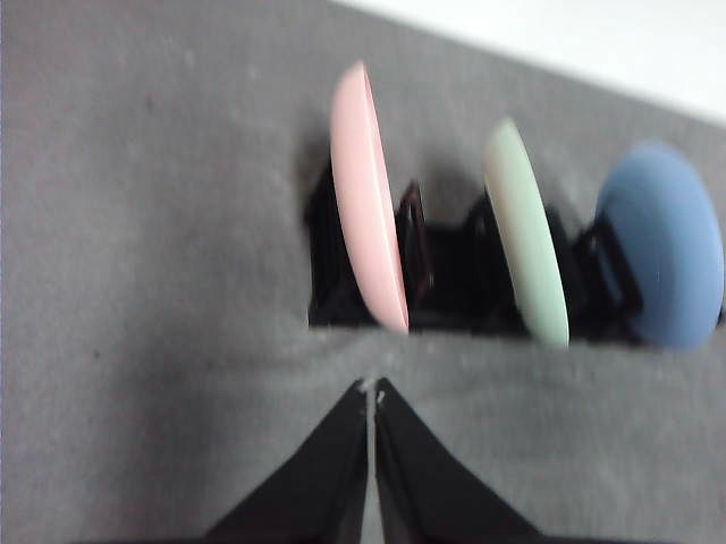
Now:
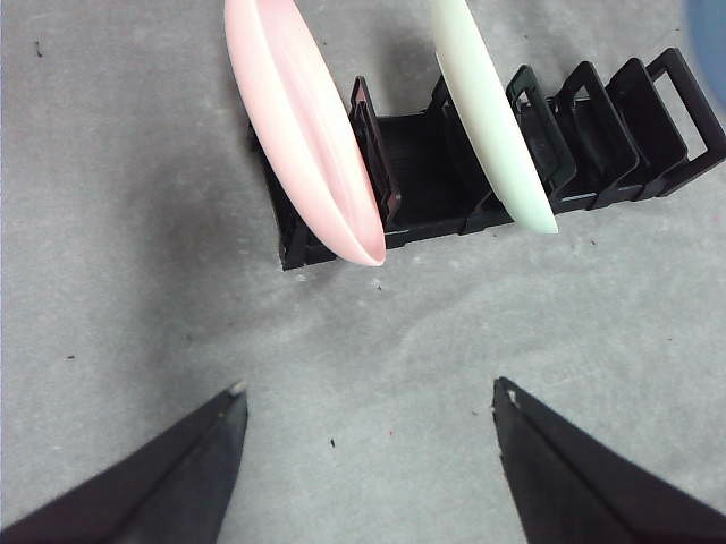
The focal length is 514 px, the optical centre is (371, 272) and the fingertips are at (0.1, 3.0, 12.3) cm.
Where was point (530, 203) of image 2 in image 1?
[551, 312]
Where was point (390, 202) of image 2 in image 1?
[421, 287]
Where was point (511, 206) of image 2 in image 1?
[529, 314]
